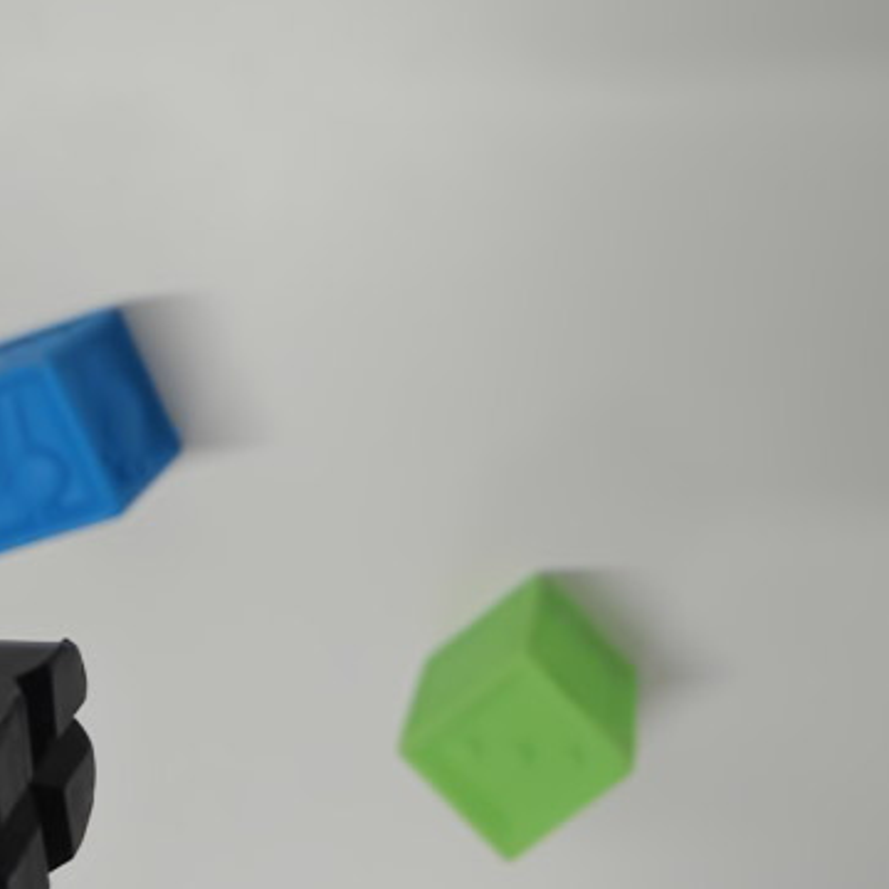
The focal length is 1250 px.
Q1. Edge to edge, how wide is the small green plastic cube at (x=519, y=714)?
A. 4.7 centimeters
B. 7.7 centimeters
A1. B. 7.7 centimeters

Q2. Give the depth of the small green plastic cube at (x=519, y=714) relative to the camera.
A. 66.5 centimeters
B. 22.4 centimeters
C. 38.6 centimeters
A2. C. 38.6 centimeters

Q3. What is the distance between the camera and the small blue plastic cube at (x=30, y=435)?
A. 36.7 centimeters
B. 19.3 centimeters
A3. A. 36.7 centimeters

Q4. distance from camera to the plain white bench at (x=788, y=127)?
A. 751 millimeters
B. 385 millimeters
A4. B. 385 millimeters

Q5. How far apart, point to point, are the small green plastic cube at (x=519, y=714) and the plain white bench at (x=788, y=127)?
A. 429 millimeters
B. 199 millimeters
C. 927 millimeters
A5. B. 199 millimeters

